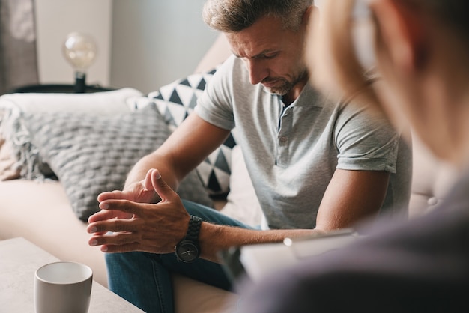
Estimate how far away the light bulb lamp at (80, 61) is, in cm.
265.6
